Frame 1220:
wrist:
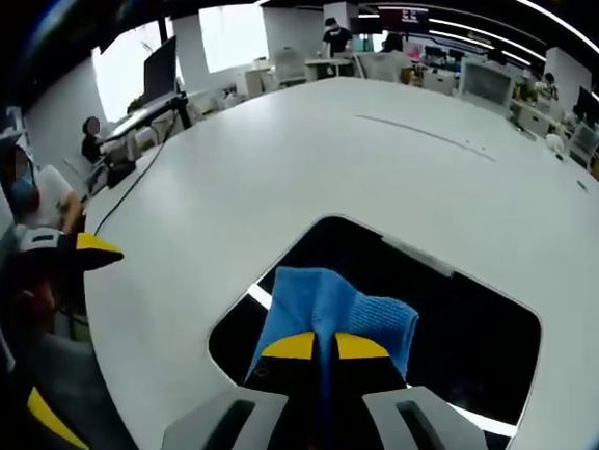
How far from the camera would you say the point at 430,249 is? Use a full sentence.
The point at 430,249 has a depth from the camera of 0.161 m.
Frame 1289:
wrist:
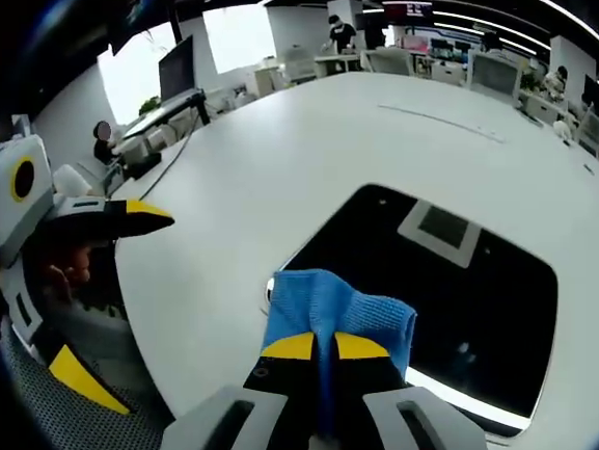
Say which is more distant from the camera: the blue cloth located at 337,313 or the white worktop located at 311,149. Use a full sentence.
Measured from the camera, the farther of the blue cloth located at 337,313 and the white worktop located at 311,149 is the white worktop.
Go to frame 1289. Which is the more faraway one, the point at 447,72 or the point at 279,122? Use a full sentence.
Between the point at 279,122 and the point at 447,72, the one that lies farther from the camera is the point at 447,72.
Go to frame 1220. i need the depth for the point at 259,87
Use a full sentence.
The estimated depth of the point at 259,87 from the camera is 3.890 m.
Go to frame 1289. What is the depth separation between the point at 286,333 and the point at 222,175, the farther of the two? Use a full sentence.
The range offset of the point at 222,175 beyond the point at 286,333 is 0.192 m.
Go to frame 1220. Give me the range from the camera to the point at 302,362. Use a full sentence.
The camera sees the point at 302,362 at a depth of 0.076 m.
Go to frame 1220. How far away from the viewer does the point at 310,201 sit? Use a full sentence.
The point at 310,201 sits 0.226 m from the camera.
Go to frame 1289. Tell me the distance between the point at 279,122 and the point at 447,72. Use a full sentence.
The Euclidean distance from the point at 279,122 to the point at 447,72 measures 2.540 m.
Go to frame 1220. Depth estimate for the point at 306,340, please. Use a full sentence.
The point at 306,340 lies at roughly 0.096 m from the camera.
